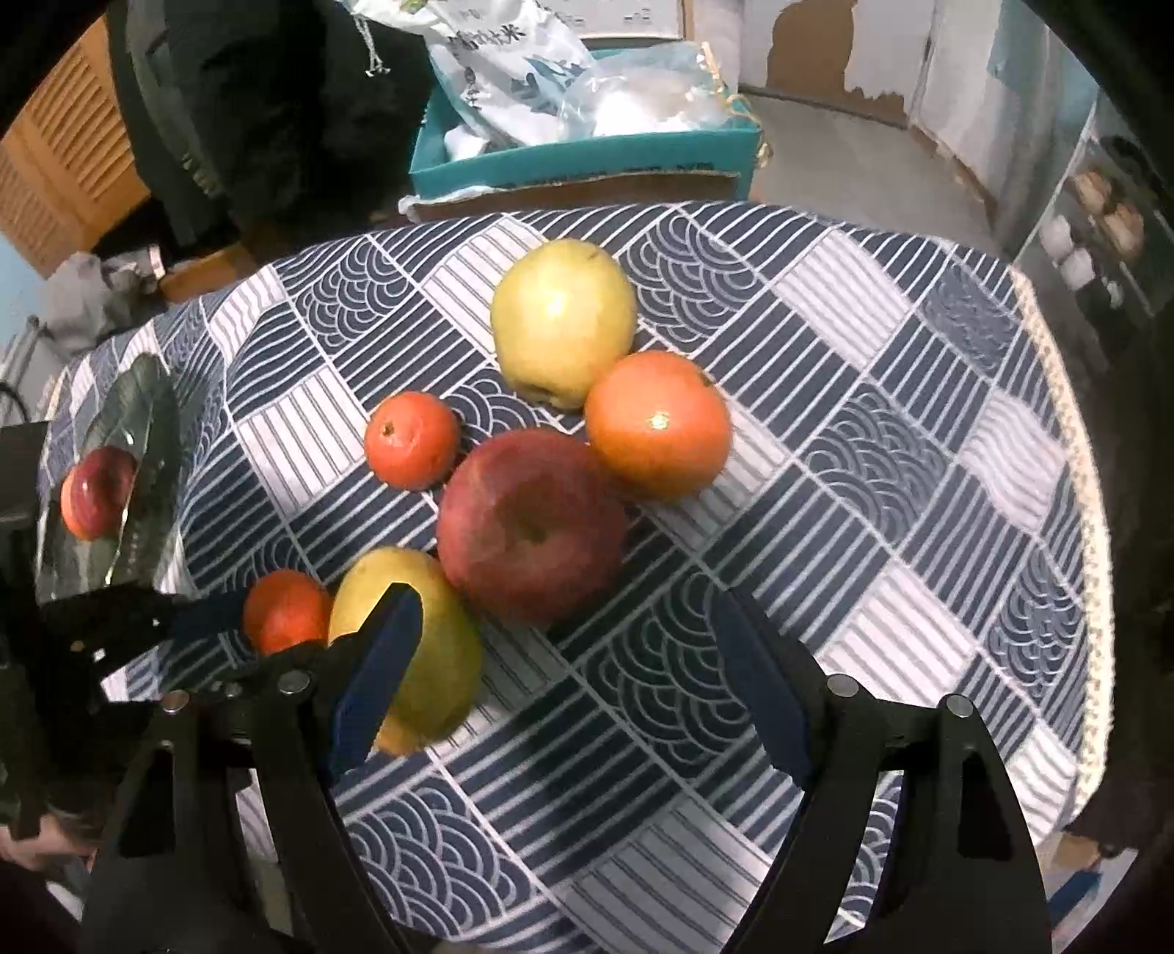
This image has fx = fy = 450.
A grasp on the heavier red apple @ (532, 525) requires a jaw opening of about 2.6 inches.
The distance from the camera to the yellow-green fruit @ (564, 306) comes out to 7.0 inches.
As the crow flies, the yellow-green fruit @ (564, 306) to the heavier red apple @ (532, 525) is 3.6 inches.
In camera coordinates, the small orange @ (658, 419) has a depth of 6.4 inches.
